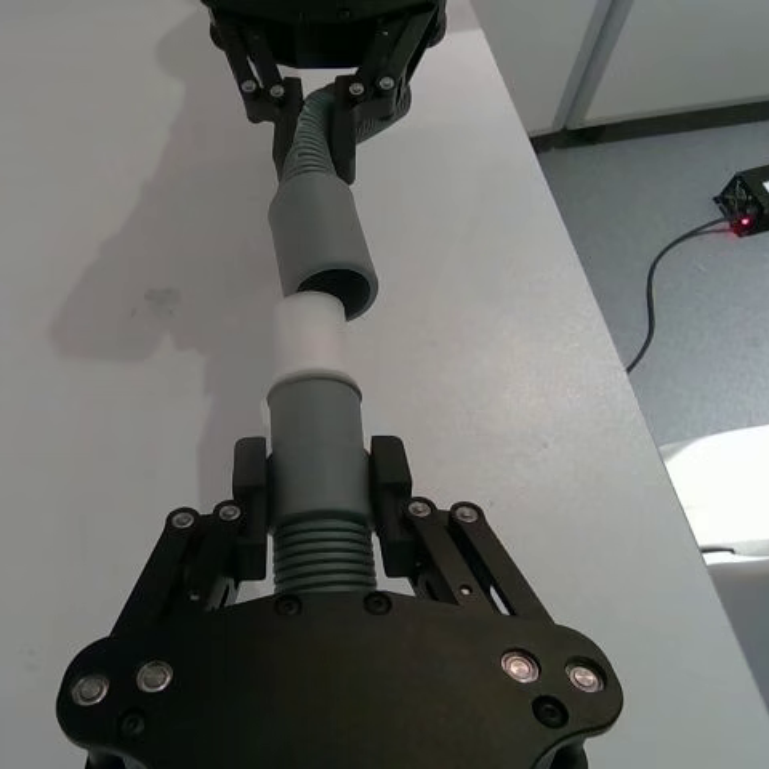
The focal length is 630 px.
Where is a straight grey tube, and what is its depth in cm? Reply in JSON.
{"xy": [321, 233], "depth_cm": 19.0}
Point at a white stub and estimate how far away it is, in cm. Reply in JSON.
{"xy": [308, 340], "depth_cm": 17.7}
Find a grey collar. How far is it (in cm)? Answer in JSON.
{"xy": [314, 434], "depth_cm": 16.4}
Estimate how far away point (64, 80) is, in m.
0.38
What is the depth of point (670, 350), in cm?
118.4
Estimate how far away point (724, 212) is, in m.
1.33
